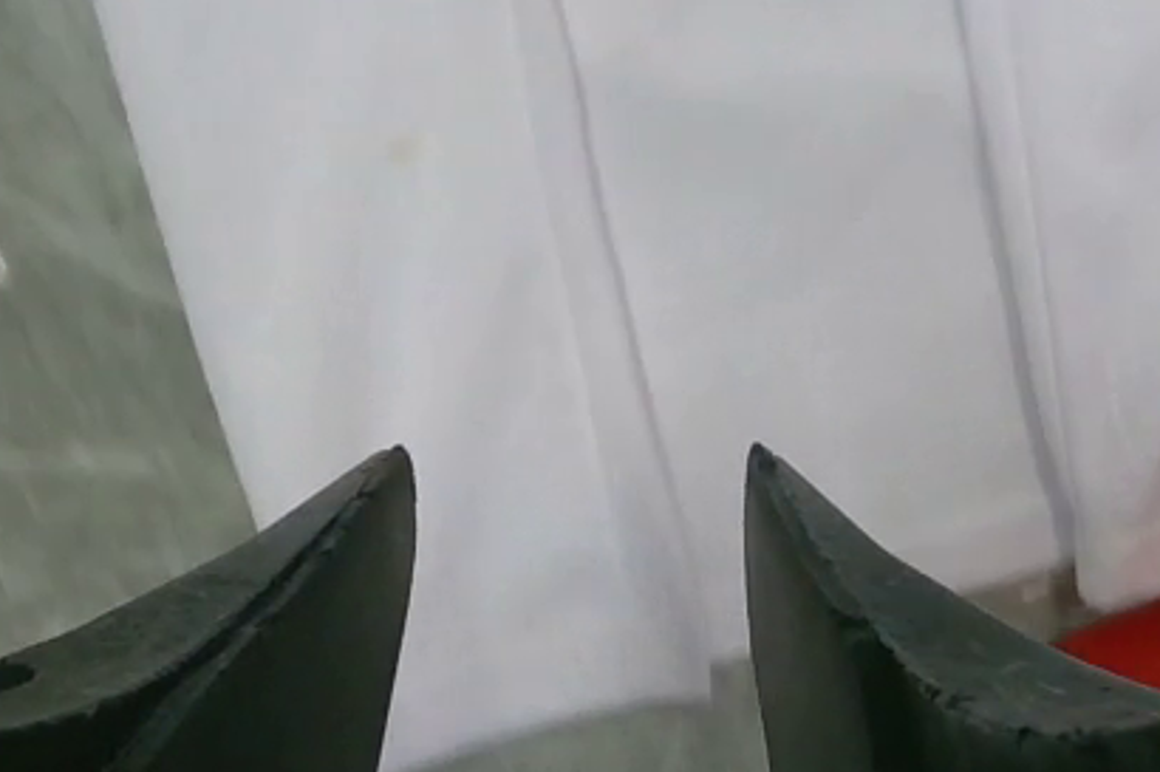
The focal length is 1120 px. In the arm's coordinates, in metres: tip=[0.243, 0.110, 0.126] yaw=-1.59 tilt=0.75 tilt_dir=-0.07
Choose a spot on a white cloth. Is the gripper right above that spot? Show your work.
White cloth: pixel (652, 72)
Where the gripper would land: (575, 359)
Gap right in the image ≈ 0.018 m
Gap up in the image ≈ 0.067 m
Image right, in the arm's axes = (cos(yaw), sin(yaw)) = (cos(-1.59), sin(-1.59)) = (-0.019, -1.000)
Image up, in the arm's axes = (-sin(yaw), cos(yaw)) = (1.000, -0.019)
Move = gap right × image right + gap up × image up = 0.018 × (-0.019, -1.000) + 0.067 × (1.000, -0.019) = (0.067, -0.019) m
Target = tip + move = (0.243, 0.110) + (0.067, -0.019) = (0.310, 0.091) m
Distance to move = √(0.067² + (-0.019)²) = 0.070 m
Lined up (within 0.02 m)? 0.070 ≥ 0.02, so no
